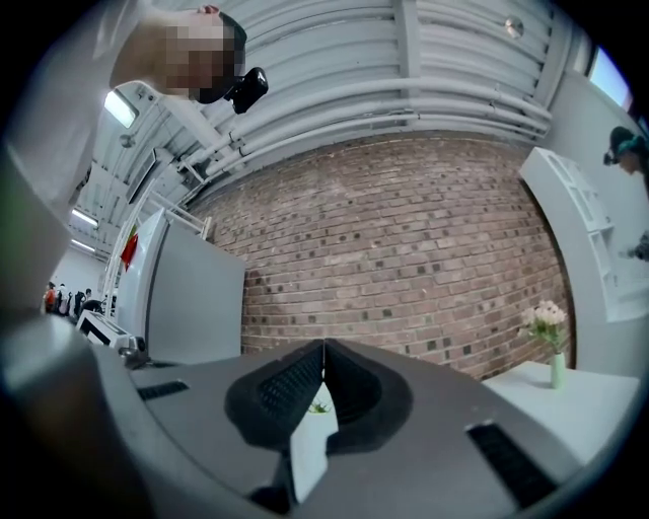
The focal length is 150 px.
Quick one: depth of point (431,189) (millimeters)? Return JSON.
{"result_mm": 804}
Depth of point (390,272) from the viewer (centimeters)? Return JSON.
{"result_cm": 71.7}
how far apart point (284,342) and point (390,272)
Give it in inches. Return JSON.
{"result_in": 25.7}
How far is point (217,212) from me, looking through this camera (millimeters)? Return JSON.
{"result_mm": 1319}
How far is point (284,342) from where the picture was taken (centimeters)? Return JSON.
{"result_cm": 73.5}
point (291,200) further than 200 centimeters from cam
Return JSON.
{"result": false}
